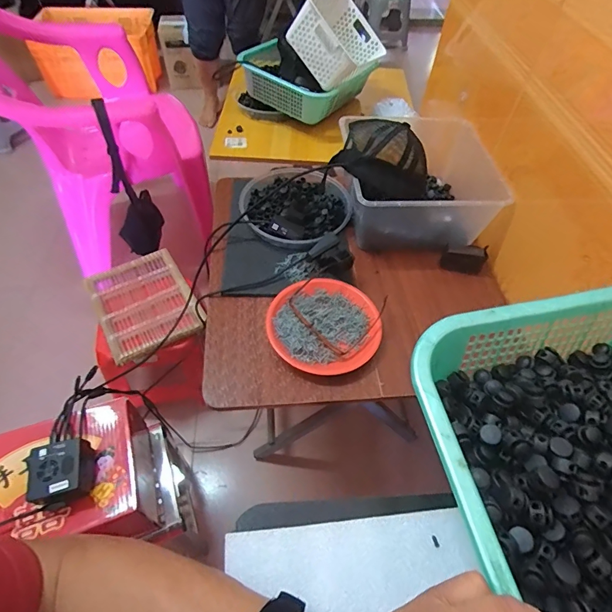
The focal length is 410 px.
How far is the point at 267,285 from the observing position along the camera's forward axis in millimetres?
771

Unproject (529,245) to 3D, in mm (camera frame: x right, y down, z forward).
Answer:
(400, -109, 731)

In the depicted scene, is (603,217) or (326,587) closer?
(326,587)

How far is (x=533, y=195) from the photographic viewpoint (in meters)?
0.716

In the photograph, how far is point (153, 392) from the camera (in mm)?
1112

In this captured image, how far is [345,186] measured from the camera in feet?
3.127

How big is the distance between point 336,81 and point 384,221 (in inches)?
21.32

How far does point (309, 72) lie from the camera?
3.787 ft

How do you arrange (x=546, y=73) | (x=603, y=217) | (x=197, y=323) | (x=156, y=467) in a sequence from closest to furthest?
(x=603, y=217), (x=546, y=73), (x=156, y=467), (x=197, y=323)

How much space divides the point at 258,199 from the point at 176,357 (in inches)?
17.39

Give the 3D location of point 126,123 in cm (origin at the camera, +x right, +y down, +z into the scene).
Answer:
(-46.8, -47.4, 106.0)

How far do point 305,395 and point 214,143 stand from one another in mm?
837

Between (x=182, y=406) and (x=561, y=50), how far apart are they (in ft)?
3.728

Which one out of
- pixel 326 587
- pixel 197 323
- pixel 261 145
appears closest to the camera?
pixel 326 587

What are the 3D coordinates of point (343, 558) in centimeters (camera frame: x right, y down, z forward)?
(3.0, 20.3, 32.8)

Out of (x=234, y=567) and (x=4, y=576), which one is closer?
(x=4, y=576)

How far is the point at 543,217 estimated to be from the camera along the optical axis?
0.694 metres

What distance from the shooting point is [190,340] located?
3.309ft

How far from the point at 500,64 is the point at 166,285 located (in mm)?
937

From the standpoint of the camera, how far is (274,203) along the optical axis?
904 mm

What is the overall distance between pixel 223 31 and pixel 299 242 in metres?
1.805

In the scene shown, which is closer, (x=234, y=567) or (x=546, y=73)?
(x=234, y=567)

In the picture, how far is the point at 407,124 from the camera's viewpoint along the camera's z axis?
0.788 meters
